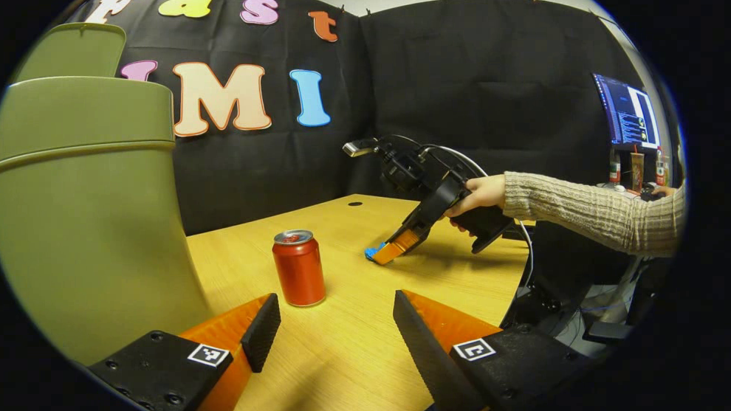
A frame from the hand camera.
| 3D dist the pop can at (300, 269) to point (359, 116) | 0.91 m |
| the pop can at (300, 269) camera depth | 0.25 m |
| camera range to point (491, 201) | 0.29 m |
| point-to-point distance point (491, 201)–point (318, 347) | 0.28 m |
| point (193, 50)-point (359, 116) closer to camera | Point (193, 50) |
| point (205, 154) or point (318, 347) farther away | Point (205, 154) |
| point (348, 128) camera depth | 0.95 m |
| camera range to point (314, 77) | 0.81 m |
